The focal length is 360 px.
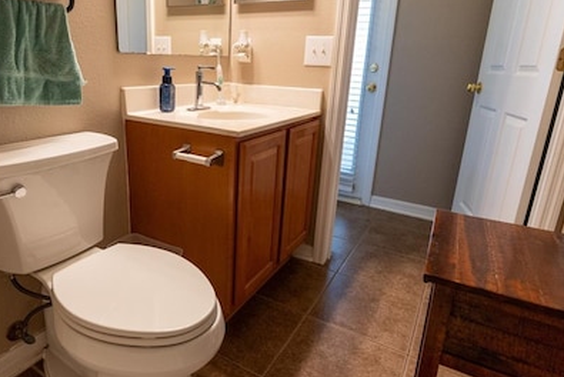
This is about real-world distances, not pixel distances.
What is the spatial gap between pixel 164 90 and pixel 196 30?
20.8 inches

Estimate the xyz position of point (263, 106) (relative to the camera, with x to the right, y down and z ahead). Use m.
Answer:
(-0.11, -0.43, 1.85)

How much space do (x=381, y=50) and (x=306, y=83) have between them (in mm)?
1019

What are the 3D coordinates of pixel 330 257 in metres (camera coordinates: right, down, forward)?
(0.25, 0.38, 2.14)

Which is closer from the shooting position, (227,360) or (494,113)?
(227,360)

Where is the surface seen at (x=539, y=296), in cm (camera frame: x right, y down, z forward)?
(41, 17, 68)

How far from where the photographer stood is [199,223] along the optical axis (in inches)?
51.5

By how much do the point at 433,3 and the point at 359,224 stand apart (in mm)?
1491

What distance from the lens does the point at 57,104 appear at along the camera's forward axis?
3.32 feet

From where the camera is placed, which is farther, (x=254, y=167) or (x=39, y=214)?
(x=254, y=167)

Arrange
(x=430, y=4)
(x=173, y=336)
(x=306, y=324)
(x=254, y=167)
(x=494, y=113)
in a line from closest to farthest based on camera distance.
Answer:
1. (x=173, y=336)
2. (x=254, y=167)
3. (x=306, y=324)
4. (x=494, y=113)
5. (x=430, y=4)

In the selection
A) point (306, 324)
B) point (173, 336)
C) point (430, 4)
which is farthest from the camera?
point (430, 4)

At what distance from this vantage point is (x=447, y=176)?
2.64 m

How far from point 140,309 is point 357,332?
3.35 feet

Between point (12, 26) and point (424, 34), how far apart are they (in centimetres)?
232

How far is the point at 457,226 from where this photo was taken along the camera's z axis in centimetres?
91

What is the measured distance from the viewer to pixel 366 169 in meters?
2.83

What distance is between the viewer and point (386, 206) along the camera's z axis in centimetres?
288

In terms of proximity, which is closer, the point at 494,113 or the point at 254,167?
the point at 254,167

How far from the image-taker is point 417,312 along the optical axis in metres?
1.77

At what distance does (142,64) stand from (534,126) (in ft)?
5.12

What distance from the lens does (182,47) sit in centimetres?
165

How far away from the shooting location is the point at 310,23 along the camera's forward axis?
171 centimetres
